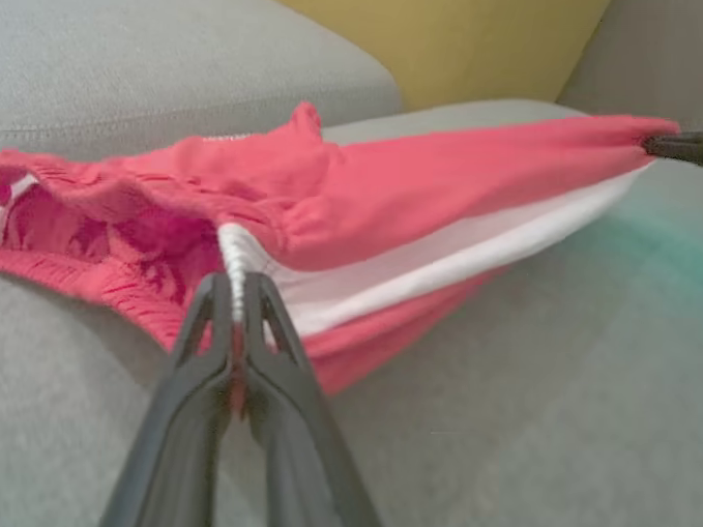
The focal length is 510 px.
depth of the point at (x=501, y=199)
0.223 meters

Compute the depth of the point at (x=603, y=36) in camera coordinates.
0.853 meters

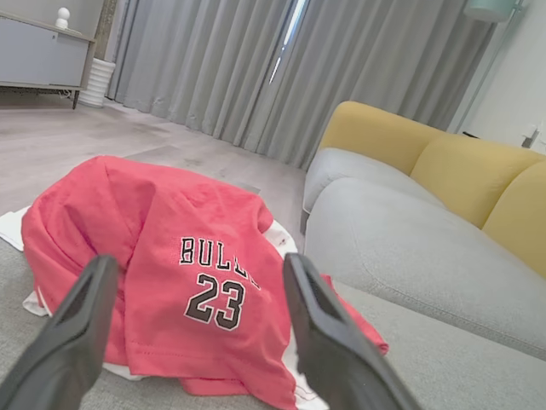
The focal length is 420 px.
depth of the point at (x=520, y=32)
3.010 meters

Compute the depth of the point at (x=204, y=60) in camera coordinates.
3.690 meters

